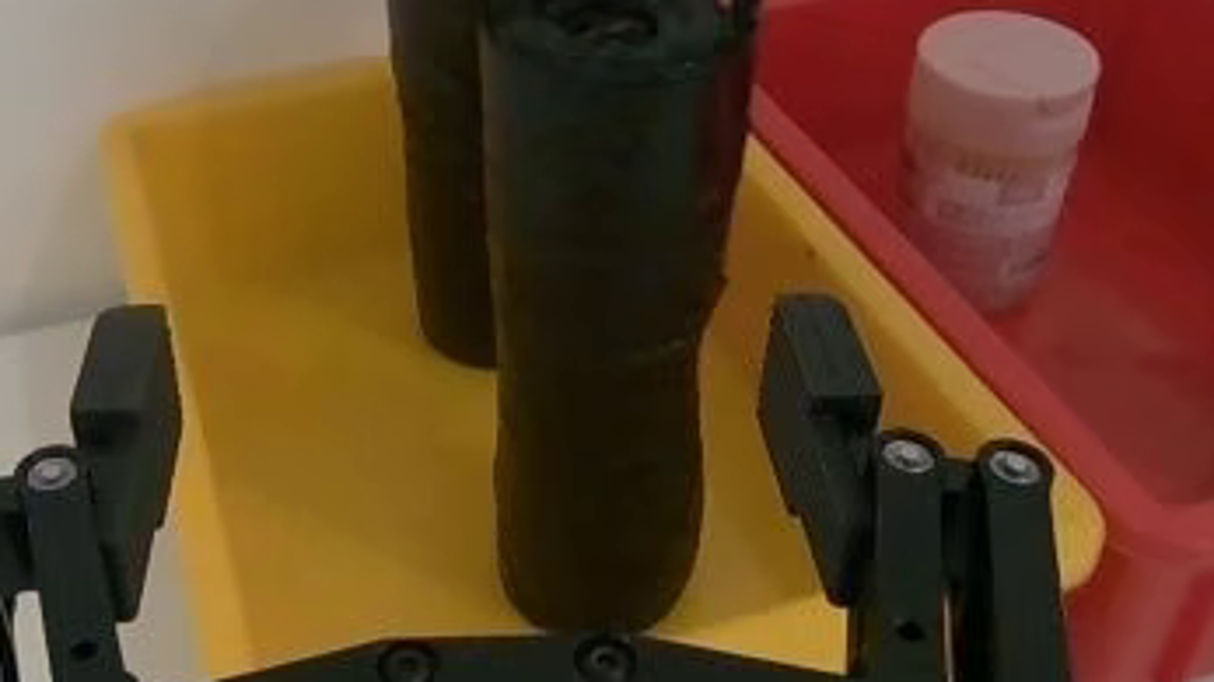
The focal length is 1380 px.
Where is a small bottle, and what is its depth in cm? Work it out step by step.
Position in the image: (1005, 82)
Edge pixels: (907, 140), (1068, 176)
Size in pixels = sqrt((1068 - 907)^2 + (176 - 140)^2) = 165 px
Actual size: about 4.6 cm
Depth = focal length * actual size / size in pixels = 1380 * 4.6 / 165 = 38.5 cm
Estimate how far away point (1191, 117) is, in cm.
47.6
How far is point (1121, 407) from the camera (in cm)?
40.8
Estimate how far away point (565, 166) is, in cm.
25.8
